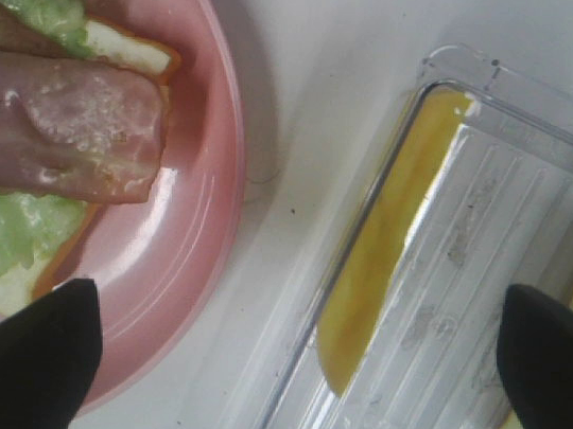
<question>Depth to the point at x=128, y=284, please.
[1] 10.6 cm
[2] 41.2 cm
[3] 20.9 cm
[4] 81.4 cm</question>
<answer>[3]</answer>
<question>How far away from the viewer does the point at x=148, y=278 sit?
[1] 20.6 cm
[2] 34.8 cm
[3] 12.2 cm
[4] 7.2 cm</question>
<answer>[1]</answer>
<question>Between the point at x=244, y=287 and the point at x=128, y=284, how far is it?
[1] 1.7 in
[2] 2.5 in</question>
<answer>[1]</answer>
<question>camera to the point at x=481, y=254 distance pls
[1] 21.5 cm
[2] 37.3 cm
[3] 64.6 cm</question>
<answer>[1]</answer>
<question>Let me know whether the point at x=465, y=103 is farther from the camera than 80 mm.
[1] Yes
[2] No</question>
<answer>[1]</answer>
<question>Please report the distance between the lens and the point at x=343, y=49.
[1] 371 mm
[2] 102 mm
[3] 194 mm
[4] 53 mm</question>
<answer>[3]</answer>
